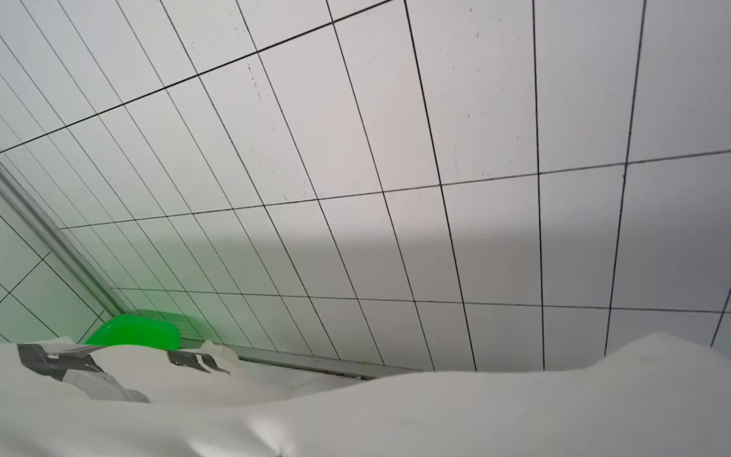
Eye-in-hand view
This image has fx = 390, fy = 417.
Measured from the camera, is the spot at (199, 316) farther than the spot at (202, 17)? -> Yes.
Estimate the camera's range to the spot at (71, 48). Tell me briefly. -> About 398 mm.
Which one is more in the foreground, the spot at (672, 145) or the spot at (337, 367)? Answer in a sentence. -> The spot at (672, 145) is closer.
